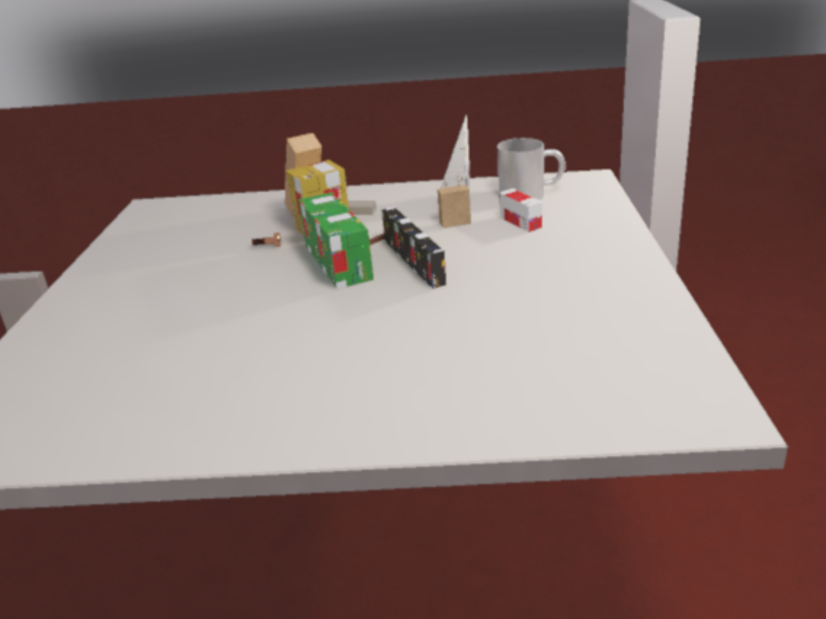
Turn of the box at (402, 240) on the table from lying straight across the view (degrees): 67
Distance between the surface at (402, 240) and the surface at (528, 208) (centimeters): 21
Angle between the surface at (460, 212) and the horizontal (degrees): 90
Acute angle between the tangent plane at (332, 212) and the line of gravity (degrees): 90
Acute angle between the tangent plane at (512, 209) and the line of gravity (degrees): 0
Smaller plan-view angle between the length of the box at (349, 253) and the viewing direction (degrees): 20
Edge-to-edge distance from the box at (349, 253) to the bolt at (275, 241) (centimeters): 4
